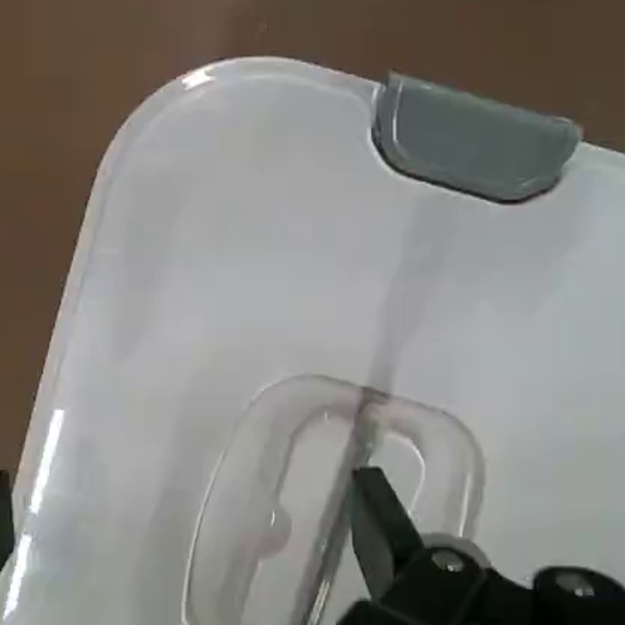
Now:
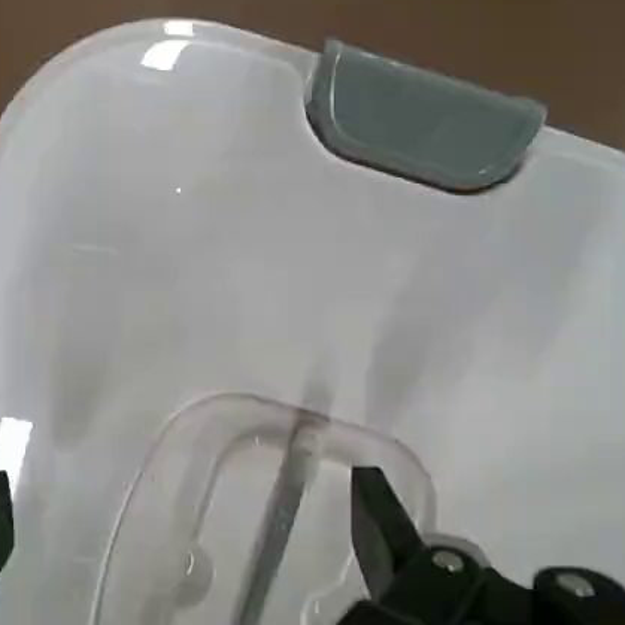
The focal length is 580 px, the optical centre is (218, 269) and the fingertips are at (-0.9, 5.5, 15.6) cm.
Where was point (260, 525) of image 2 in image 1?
[331, 487]
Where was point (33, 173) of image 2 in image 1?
[140, 194]
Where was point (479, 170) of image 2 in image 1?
[522, 183]
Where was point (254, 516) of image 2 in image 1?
[326, 480]
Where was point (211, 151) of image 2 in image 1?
[289, 170]
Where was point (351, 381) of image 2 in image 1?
[409, 362]
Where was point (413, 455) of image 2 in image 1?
[465, 427]
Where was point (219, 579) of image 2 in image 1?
[297, 532]
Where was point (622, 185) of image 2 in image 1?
out of view
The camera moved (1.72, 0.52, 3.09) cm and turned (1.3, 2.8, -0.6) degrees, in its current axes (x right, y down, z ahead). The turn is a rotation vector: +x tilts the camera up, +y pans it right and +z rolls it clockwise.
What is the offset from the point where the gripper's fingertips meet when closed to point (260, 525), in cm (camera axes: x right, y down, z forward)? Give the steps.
Match in image 1: (331, 487)
Lens distortion: small
With the camera's turn undone = (331, 487) rotated by (-1.3, -2.8, 0.6) degrees = (300, 501)
Parallax in x = 300 - 260 = 40 px
Pixels from centre = 300 - 218 = 82 px
Depth = (focal length * move right - pixels from centre * move ahead) / parallax = (580 * 1.72 - 82 * 3.09) / 40 = (997.6 - 253.38) / 40 = 744.22 / 40 = 18.6 cm
Right of the camera = (x - centre x) * depth / focal length = (260 - 218) * 18.6 / 580 = 1.3 cm
Down from the camera = (y - centre y) * depth / focal length = (525 - 269) * 18.6 / 580 = 8.2 cm
Offset = (right, down, depth) - fingertips = (1.3, 8.2, 18.6) - (-0.9, 5.5, 15.6) = (2.2, 2.7, 3.0) cm
Between the fingers? no
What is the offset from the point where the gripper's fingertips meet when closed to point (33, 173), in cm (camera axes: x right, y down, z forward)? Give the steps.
Match in image 1: (140, 194)
Lens distortion: small
With the camera's turn undone = (140, 194) rotated by (-1.3, -2.8, 0.6) degrees = (112, 206)
Parallax in x = 112 - 33 = 79 px
Pixels from centre = 112 - 218 = -106 px
Depth = (focal length * move right - pixels from centre * move ahead) / parallax = (580 * 1.72 - (-106) * 3.09) / 79 = (997.6 - (-327.54)) / 79 = 1325.14 / 79 = 16.8 cm
Right of the camera = (x - centre x) * depth / focal length = (33 - 218) * 16.8 / 580 = -5.4 cm
Down from the camera = (y - centre y) * depth / focal length = (173 - 269) * 16.8 / 580 = -2.8 cm
Offset = (right, down, depth) - fingertips = (-5.4, -2.8, 16.8) - (-0.9, 5.5, 15.6) = (-4.5, -8.3, 1.2) cm
Between the fingers? no
